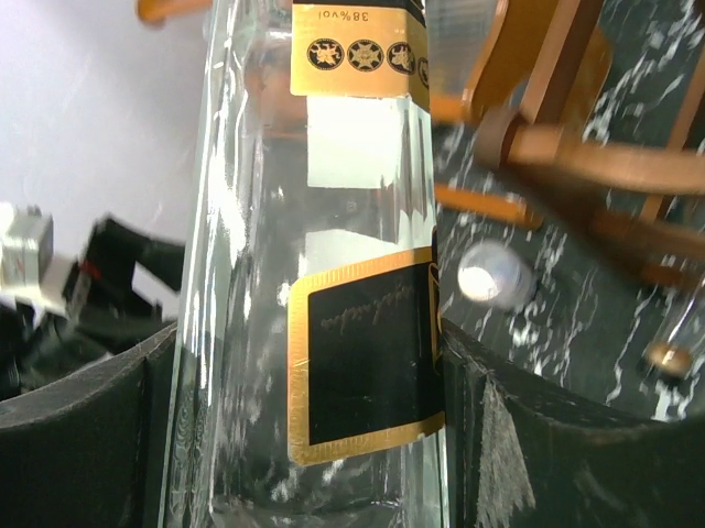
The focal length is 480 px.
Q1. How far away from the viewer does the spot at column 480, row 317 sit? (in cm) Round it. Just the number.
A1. 50

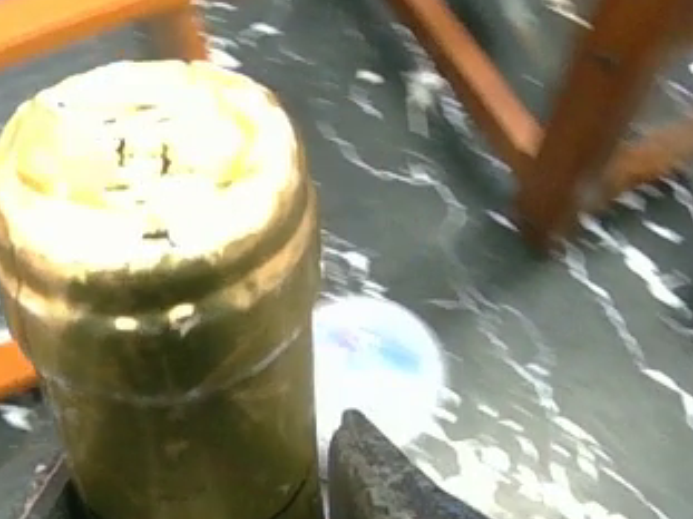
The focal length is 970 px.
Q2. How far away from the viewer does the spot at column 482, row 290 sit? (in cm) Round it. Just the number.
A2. 42

